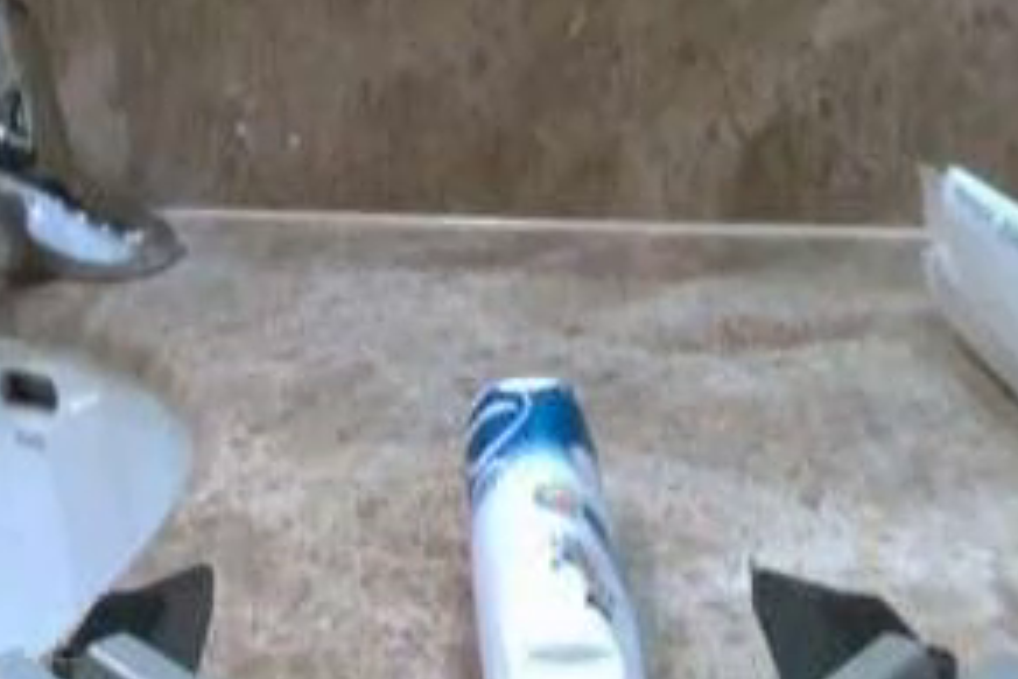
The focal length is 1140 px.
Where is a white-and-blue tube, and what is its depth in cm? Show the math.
Position in the image: (554, 540)
Edge pixels: (470, 566), (616, 547)
Apparent size = sqrt((616 - 470)^2 + (566 - 547)^2) = 147 px
True size: about 3.4 cm
Depth = focal length * true size / apparent size = 1140 * 3.4 / 147 = 26.4 cm
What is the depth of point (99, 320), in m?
0.549
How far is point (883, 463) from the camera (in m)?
0.334
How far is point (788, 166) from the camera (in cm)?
48.2
